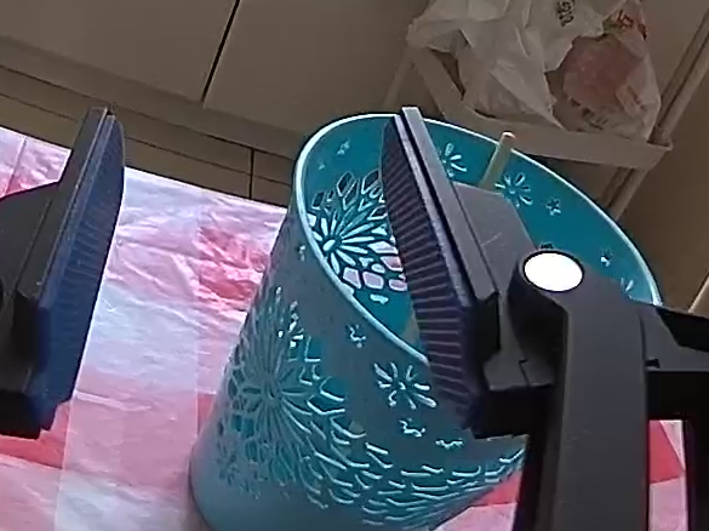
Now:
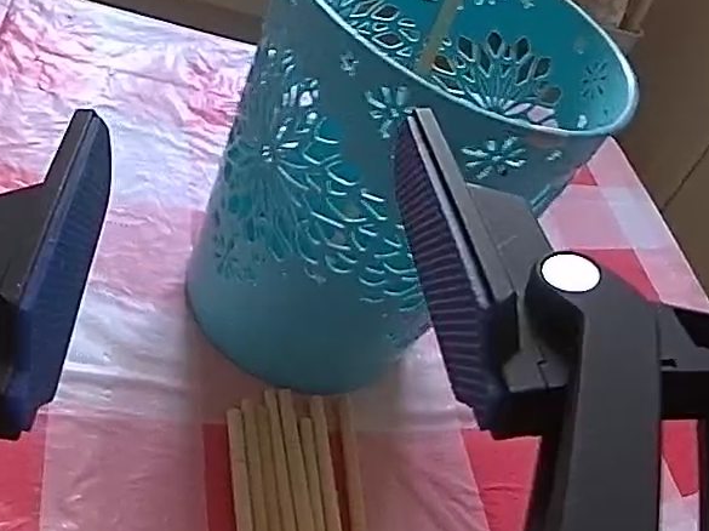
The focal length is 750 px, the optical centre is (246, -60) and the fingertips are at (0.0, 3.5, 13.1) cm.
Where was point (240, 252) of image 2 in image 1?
[242, 467]
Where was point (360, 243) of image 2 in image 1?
[363, 482]
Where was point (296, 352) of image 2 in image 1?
out of view
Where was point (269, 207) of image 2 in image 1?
[272, 437]
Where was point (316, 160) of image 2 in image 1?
[321, 410]
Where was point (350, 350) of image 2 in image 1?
out of view
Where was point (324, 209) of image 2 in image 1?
[327, 451]
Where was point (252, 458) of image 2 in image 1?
out of view
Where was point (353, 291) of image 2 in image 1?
[355, 516]
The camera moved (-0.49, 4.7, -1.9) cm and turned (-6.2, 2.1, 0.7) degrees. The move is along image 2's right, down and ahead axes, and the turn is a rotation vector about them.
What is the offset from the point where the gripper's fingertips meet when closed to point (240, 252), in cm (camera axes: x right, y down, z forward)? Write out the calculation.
In image 1: (242, 467)
Lens distortion: too large to triangulate
Depth by eye ≈ 24.6 cm
Right of the camera ≈ -0.2 cm
Down from the camera ≈ 10.9 cm
Offset = (right, down, depth) - fingertips = (-0.2, 10.9, 24.6) - (0.0, 3.5, 13.1) = (-0.2, 7.4, 11.5) cm
Between the fingers? no
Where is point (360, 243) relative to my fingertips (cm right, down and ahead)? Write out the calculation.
In image 1: (363, 482)
Lens distortion: too large to triangulate
Depth by eye ≈ 21.2 cm
Right of the camera ≈ 3.4 cm
Down from the camera ≈ 9.2 cm
Offset = (right, down, depth) - fingertips = (3.4, 9.2, 21.2) - (0.0, 3.5, 13.1) = (3.4, 5.7, 8.1) cm
Between the fingers? no
